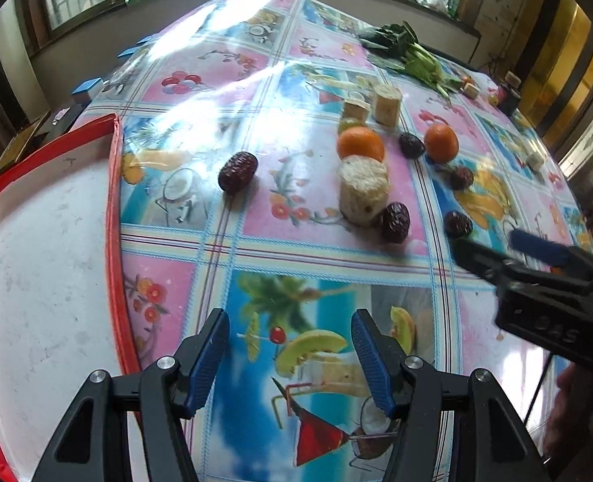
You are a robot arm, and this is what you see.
Operator: closer to camera: the spot at x=415, y=315 or the spot at x=215, y=160?
Robot: spot at x=415, y=315
Operator: Of the spot at x=171, y=98 and the spot at x=203, y=302, which lies nearer to the camera?
Robot: spot at x=203, y=302
Operator: Give the 3D distance separating the spot at x=215, y=160 and the spot at x=336, y=180. (in cm) A rough figure will do. Digits only.
Robot: 9
Operator: How far from the spot at x=492, y=266 is the spot at x=415, y=315? (in cm) A rough figure will do. Digits only.
Robot: 8
Operator: How far from the camera would you say the spot at x=336, y=195 is? (in cm) A rough figure will do. Digits only.
Robot: 17
Operator: How far away from the viewer does the spot at x=336, y=180 sit? (in cm) A rough figure will do. Digits only.
Robot: 18
Operator: Work out how far the spot at x=492, y=266 is from the camera's viewpoint. (in cm) A rough figure will do. Digits only.
Robot: 15
